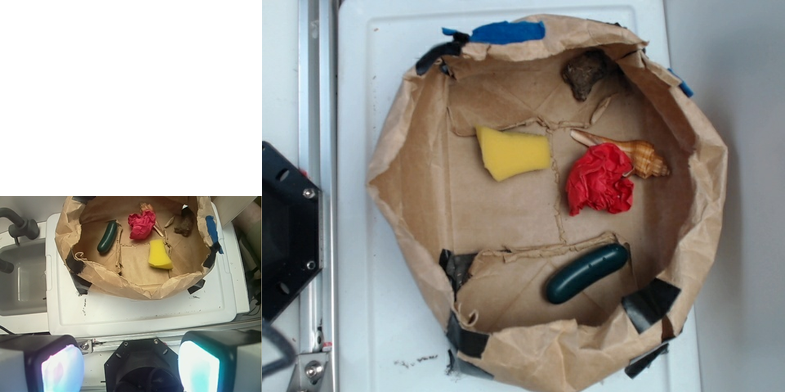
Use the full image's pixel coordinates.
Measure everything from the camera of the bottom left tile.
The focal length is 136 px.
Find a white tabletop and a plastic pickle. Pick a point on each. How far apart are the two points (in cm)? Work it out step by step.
White tabletop: pixel (135, 312), depth ≈ 28.6 cm
Plastic pickle: pixel (107, 236), depth ≈ 27.8 cm
Offset in the image plane ≈ 17.0 cm
Depth offset = 28.6 - 27.8 = 0.8 cm
Straight-line distance = √(offset in the image plane² + depth offset²) = √(17.0² + 0.8²) = 17.0 cm
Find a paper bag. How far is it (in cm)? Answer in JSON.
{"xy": [123, 283], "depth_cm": 16.5}
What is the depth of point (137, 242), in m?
0.29
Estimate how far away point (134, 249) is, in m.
0.29
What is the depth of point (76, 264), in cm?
17.0
